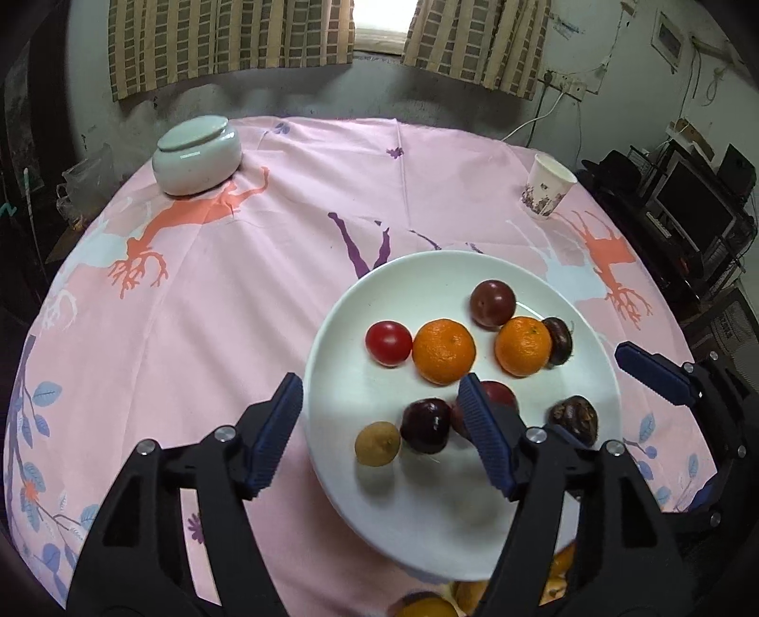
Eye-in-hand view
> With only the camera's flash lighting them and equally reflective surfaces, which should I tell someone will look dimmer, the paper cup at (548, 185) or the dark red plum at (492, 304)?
The paper cup
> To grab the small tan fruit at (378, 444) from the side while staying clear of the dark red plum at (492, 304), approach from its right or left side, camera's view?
Left
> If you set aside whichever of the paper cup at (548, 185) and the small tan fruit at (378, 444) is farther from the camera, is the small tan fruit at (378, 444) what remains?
Yes
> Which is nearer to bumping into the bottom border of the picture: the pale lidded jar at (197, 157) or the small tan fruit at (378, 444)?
The small tan fruit
